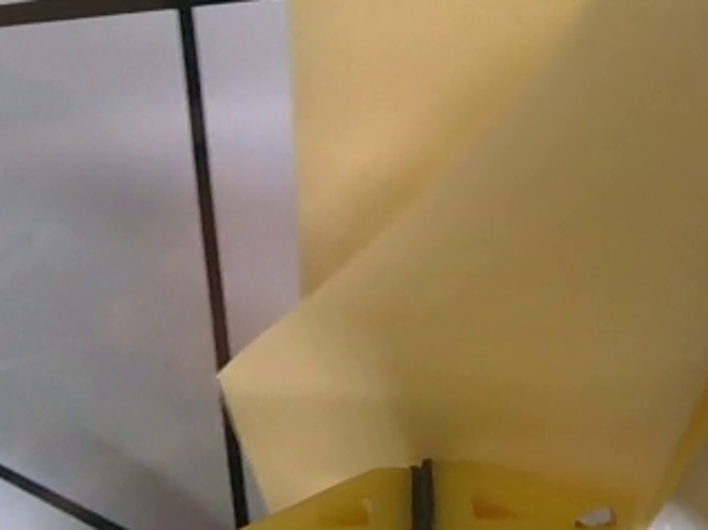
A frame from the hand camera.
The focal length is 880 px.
the paper at (628,161) distance from lens (inches)	2.9
